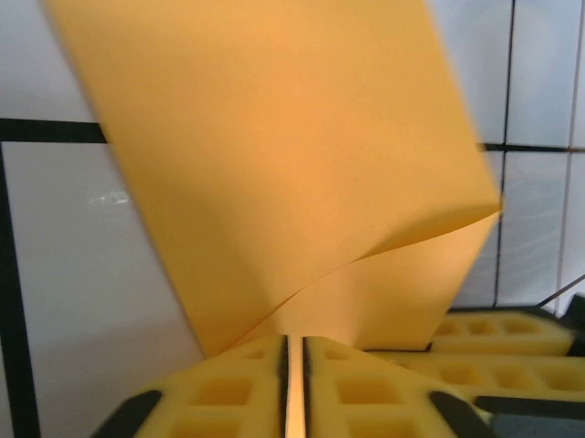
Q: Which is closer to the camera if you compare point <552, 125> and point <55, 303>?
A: Point <55, 303>.
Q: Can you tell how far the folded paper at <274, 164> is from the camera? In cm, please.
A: 9.6cm.
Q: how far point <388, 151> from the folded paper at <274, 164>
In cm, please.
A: 4.4cm.
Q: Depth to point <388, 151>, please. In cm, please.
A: 12.0cm.
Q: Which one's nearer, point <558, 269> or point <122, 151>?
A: Point <122, 151>.
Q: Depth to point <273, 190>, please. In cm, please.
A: 9.6cm.
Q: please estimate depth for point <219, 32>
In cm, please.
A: 8.4cm.
